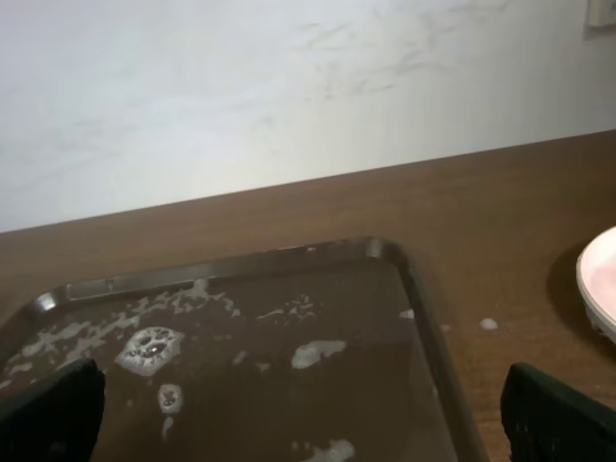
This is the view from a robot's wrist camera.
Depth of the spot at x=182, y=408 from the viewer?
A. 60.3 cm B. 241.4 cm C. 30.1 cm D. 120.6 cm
C
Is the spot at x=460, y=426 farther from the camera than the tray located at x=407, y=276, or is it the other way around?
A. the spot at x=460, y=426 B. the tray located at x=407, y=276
B
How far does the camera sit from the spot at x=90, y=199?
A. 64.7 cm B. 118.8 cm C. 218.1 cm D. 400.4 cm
A
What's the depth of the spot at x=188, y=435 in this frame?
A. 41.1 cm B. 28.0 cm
B
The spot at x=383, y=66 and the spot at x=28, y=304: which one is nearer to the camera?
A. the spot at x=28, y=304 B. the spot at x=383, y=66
A
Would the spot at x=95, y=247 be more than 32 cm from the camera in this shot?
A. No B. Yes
B
